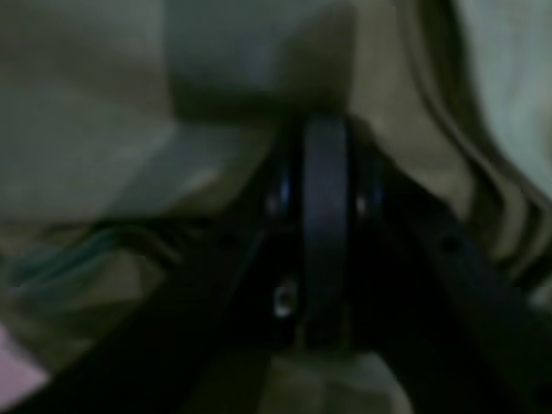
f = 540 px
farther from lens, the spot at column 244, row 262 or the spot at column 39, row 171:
the spot at column 39, row 171
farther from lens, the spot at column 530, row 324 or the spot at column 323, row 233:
the spot at column 323, row 233
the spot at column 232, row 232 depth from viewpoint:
8.6 cm
